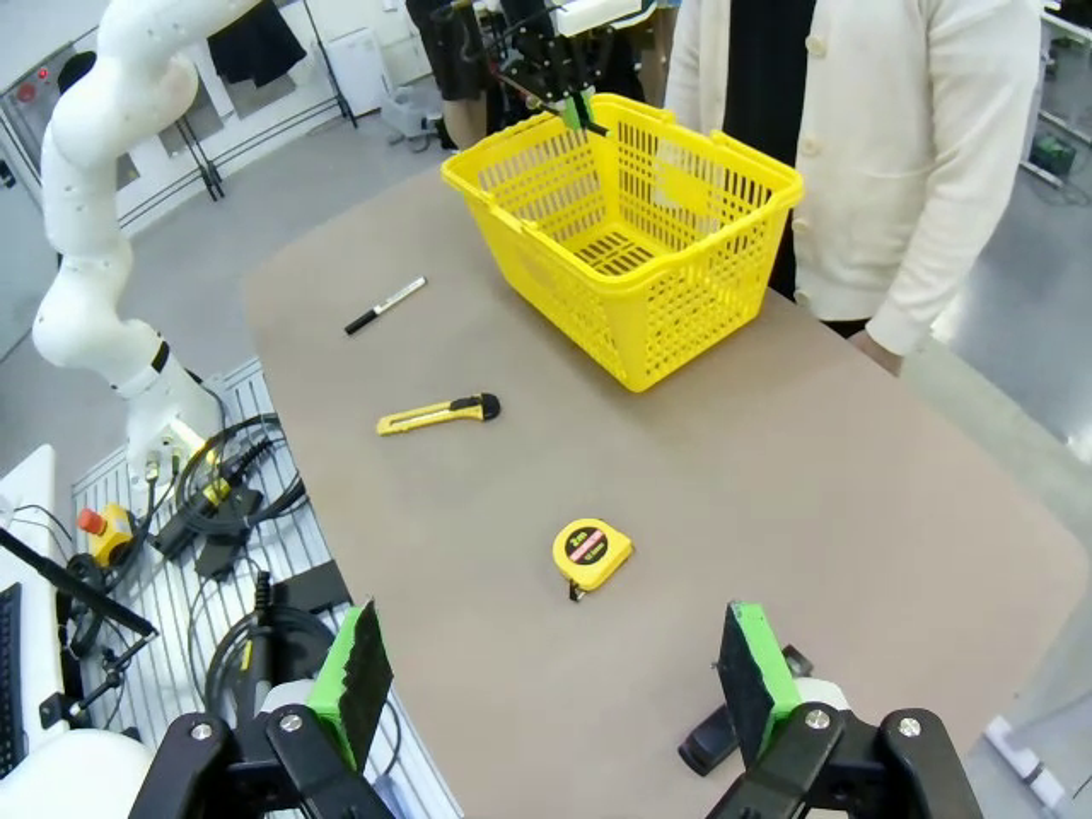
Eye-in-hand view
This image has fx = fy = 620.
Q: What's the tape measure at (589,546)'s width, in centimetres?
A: 6.0 centimetres
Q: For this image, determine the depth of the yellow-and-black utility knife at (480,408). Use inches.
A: 26.6 inches
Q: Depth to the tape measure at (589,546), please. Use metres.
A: 0.535 metres
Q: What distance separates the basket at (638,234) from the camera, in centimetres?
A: 81.6 centimetres
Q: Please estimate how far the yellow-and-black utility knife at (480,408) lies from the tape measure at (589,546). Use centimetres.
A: 21.8 centimetres
